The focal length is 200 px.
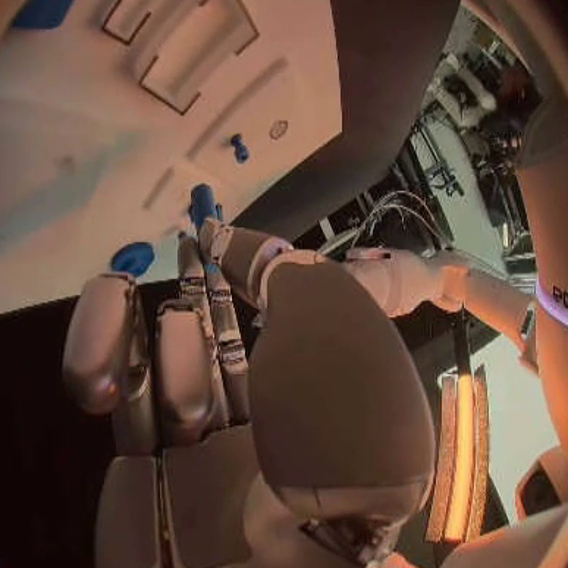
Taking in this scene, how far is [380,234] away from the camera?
1.339m

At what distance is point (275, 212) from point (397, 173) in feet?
1.488

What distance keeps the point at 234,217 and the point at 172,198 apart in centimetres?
14.1

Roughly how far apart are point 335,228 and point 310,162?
4.473 ft

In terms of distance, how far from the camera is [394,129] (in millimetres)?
336

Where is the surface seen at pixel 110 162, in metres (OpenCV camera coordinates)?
(-0.132, -0.082, 0.107)

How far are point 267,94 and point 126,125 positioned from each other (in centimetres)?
11.9

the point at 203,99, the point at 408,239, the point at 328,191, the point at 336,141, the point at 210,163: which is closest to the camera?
the point at 203,99

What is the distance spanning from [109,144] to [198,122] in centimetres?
7.4

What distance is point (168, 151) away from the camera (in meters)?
0.141

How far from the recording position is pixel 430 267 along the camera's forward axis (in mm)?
387

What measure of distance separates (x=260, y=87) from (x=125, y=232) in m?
0.188

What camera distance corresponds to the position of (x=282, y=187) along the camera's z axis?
0.333m

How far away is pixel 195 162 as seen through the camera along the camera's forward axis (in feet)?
0.562

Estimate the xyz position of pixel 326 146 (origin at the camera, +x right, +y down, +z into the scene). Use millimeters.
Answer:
(70, -176, 286)

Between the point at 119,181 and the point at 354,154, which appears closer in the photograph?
the point at 119,181

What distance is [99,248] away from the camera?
0.162 m

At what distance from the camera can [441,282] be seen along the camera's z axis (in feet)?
1.277

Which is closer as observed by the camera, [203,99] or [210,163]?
[203,99]

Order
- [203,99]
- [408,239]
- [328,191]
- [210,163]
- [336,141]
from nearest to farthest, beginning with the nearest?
[203,99] → [210,163] → [336,141] → [328,191] → [408,239]

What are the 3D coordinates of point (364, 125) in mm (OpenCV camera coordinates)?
(138, -213, 282)

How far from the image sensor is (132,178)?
0.444 feet

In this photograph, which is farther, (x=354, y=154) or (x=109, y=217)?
(x=354, y=154)
